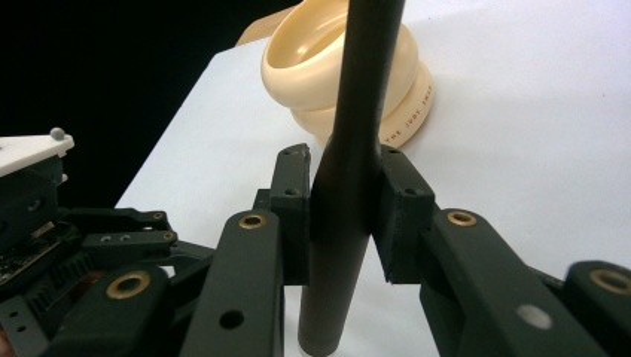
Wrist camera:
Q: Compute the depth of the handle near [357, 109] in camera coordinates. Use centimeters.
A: Estimated at 7.9 centimeters.
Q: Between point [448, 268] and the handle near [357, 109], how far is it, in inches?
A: Roughly 1.6 inches in a straight line.
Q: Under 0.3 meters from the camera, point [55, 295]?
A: yes
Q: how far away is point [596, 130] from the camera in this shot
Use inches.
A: The camera is 6.9 inches from point [596, 130].
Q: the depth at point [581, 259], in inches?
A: It's roughly 6.0 inches from the lens.
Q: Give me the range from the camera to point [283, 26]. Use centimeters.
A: 24.4 centimeters, roughly.
